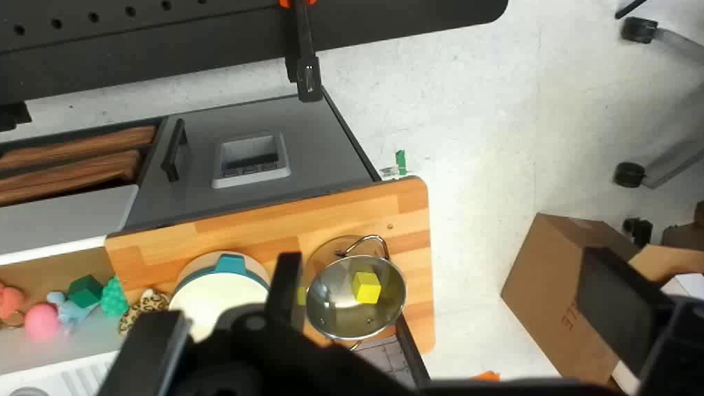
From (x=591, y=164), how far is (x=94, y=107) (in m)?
1.218

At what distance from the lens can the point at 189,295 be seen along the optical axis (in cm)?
59.5

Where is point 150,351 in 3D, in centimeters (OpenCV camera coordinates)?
(-4.0, 3.1, 10.2)

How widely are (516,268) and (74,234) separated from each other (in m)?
1.175

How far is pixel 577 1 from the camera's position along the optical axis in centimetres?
115.4

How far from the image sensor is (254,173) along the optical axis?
28.67 inches

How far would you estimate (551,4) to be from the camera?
1.147m

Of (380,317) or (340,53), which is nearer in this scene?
(380,317)

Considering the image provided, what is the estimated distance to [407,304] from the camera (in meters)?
0.716

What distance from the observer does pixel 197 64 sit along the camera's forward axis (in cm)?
52.9

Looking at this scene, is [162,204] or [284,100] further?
[284,100]

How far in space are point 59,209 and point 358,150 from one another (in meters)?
0.420

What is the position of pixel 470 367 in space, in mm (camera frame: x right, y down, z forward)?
(388, 557, 1641)

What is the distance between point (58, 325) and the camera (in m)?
0.711

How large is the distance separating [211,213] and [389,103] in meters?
0.664

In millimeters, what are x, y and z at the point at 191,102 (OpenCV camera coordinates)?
(-341, -203, 1104)

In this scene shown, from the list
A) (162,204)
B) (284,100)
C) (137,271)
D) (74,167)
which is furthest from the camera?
(284,100)

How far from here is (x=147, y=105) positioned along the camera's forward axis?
1093mm

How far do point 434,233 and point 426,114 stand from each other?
1.113 ft

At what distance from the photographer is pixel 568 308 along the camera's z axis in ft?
4.041

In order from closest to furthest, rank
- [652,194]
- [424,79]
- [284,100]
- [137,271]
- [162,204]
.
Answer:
1. [137,271]
2. [162,204]
3. [284,100]
4. [424,79]
5. [652,194]

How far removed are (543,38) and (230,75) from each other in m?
0.714

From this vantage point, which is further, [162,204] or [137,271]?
[162,204]
